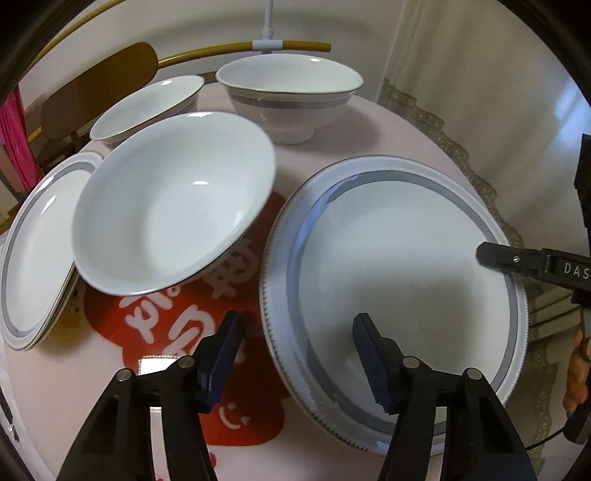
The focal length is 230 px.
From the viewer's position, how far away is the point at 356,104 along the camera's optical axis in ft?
0.926

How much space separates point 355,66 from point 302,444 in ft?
5.255

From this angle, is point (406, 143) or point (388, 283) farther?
point (406, 143)

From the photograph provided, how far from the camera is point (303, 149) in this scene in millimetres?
223

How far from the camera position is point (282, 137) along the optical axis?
20.6cm

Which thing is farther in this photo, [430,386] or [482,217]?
[482,217]

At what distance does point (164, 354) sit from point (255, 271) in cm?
8.7

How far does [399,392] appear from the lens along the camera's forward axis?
6.3 cm

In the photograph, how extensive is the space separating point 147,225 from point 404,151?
286 millimetres

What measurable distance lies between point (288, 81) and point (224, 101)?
0.376 feet

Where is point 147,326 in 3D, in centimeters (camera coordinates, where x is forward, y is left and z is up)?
(13.0, 10.4, -4.7)

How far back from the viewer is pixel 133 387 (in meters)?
0.055

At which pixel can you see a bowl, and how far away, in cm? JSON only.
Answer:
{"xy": [173, 200], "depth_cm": 14.9}

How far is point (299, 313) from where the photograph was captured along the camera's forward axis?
0.399 ft

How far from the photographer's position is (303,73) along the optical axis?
7.49 inches

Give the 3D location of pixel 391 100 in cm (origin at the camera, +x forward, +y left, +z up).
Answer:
(100.7, -53.8, 90.7)

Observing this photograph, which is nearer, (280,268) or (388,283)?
(280,268)

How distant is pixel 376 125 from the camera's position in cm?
26.2
